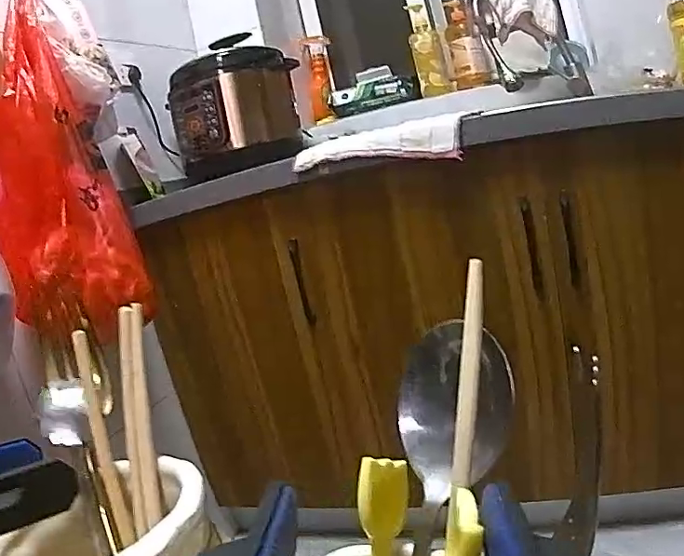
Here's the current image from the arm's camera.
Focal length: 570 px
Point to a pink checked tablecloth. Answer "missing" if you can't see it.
missing

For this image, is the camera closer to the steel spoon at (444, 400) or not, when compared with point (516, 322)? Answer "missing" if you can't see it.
Yes

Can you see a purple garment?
No

